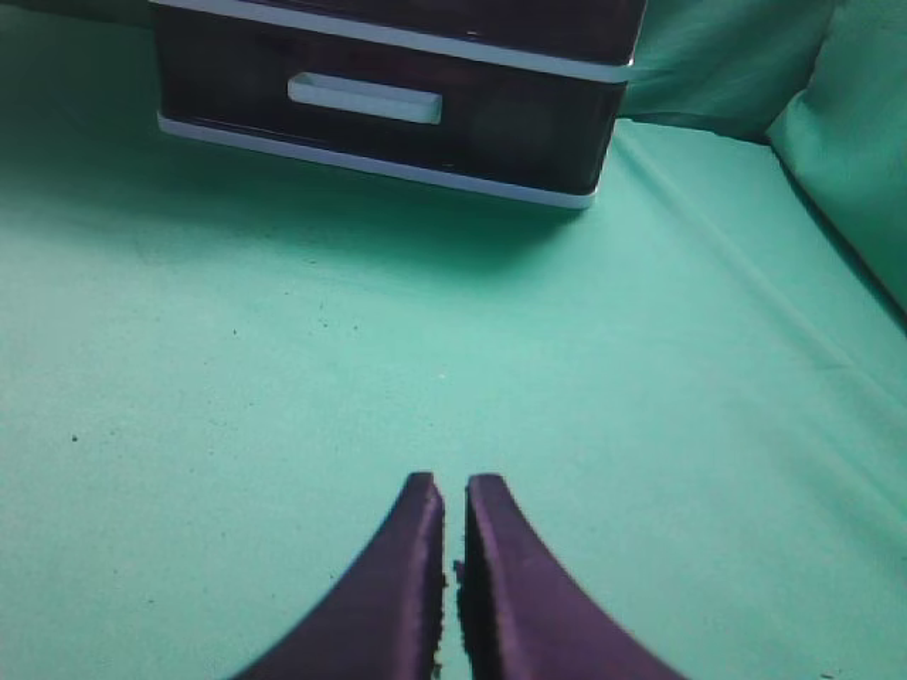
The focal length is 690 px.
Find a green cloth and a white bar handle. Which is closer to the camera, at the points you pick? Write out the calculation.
Green cloth: at (839, 135), depth ≈ 54.3 cm
White bar handle: at (306, 88), depth ≈ 44.8 cm
Comparison: 44.8 < 54.3
Closer: white bar handle
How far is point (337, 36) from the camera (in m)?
0.45
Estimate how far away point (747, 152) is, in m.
0.62
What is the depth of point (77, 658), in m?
0.22
